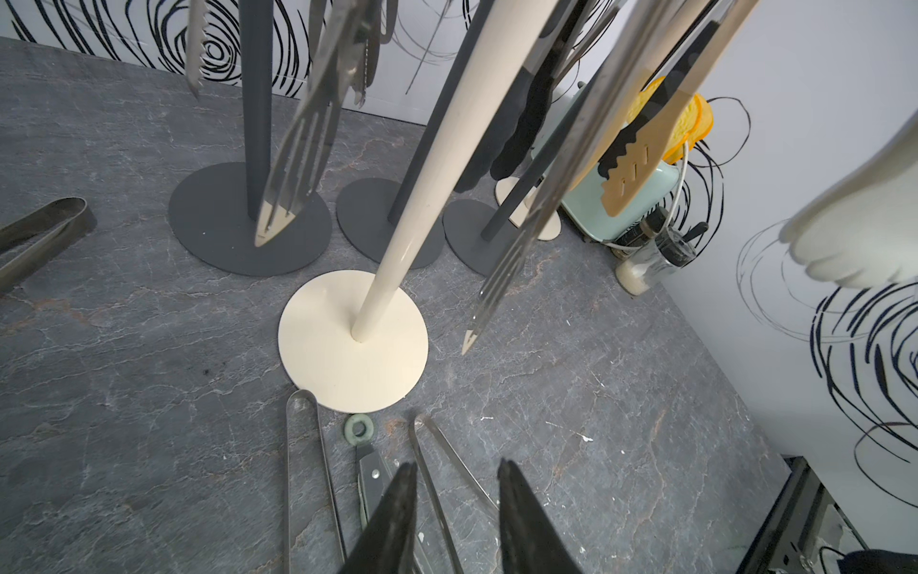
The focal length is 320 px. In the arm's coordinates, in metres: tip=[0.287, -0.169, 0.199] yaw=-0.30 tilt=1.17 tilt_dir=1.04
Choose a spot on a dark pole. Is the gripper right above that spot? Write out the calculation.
Dark pole: at (253, 94)
Spot straight below the gripper: (334, 516)
Error right in the image ~ -0.129 m
Error up in the image ~ 0.230 m
Image right, in the arm's axes = (cos(yaw), sin(yaw)) = (cos(-0.30), sin(-0.30)) = (0.955, -0.296)
Image up, in the arm's axes = (-sin(yaw), cos(yaw)) = (0.296, 0.955)
Move = error right * image right + error up * image up = -0.129 * (0.955, -0.296) + 0.230 * (0.296, 0.955) = (-0.055, 0.258) m
Goal = tip + move = (0.287, -0.169) + (-0.055, 0.258) = (0.232, 0.089) m
Distance to move = sqrt((-0.055)**2 + 0.258**2) = 0.264 m
Lined up (within 0.02 m)? 0.264 >= 0.02, so no
